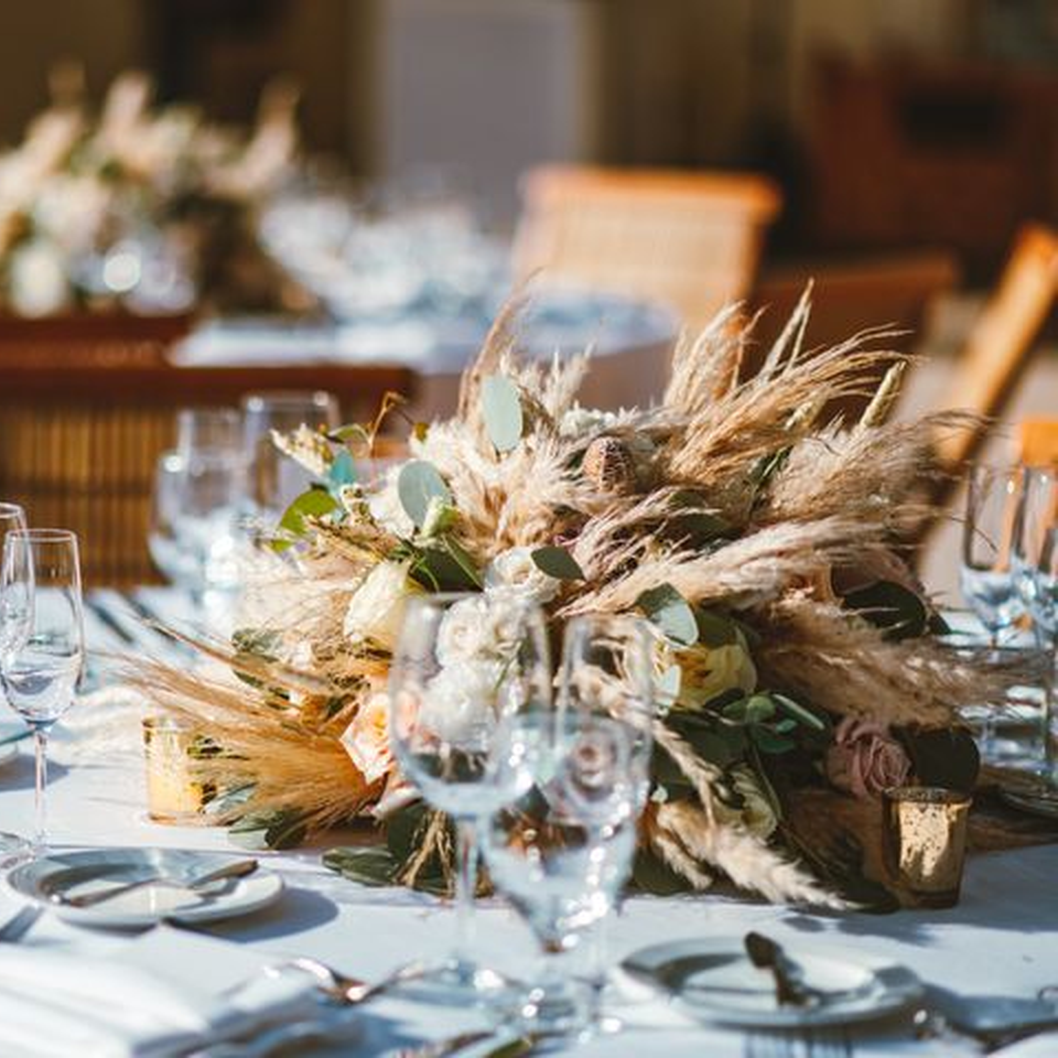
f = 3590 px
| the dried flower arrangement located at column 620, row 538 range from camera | 2.08m. |
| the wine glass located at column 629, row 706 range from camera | 1.84m. |
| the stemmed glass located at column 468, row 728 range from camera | 1.86m. |
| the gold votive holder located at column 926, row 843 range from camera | 2.01m. |
